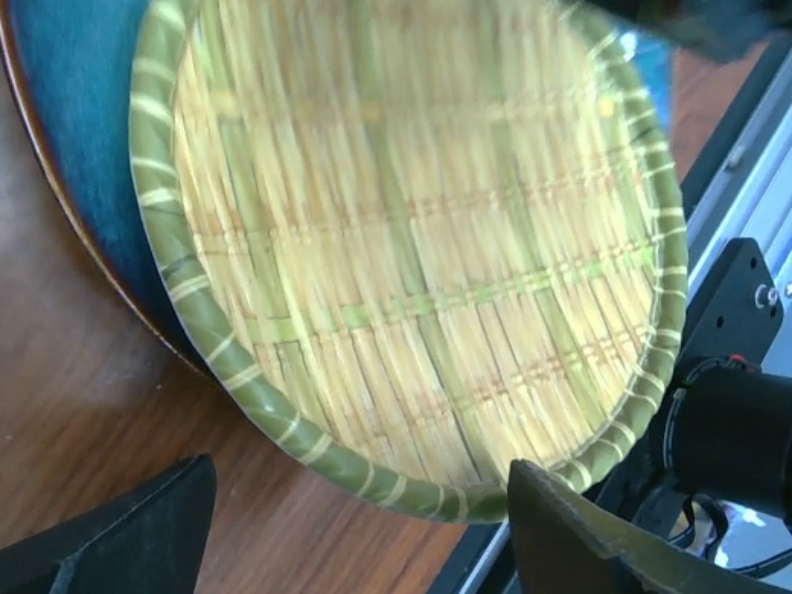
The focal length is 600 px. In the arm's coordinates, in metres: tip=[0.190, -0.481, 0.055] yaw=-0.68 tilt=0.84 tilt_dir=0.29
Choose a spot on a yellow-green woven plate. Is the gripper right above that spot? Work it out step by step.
Yellow-green woven plate: pixel (413, 206)
Going straight down, the gripper lands at: (357, 468)
Error right in the image ≈ 0.034 m
Error up in the image ≈ 0.067 m
Image right, in the arm's axes = (cos(yaw), sin(yaw)) = (cos(-0.68), sin(-0.68)) = (0.778, -0.629)
Image up, in the arm's axes = (-sin(yaw), cos(yaw)) = (0.629, 0.778)
Move = error right × image right + error up × image up = 0.034 × (0.778, -0.629) + 0.067 × (0.629, 0.778) = (0.069, 0.031) m
New position = tip + move = (0.190, -0.481) + (0.069, 0.031) = (0.259, -0.450) m
Distance to move = √(0.069² + 0.031²) = 0.076 m
Lined up (within 0.02 m)? 0.076 ≥ 0.02, so no
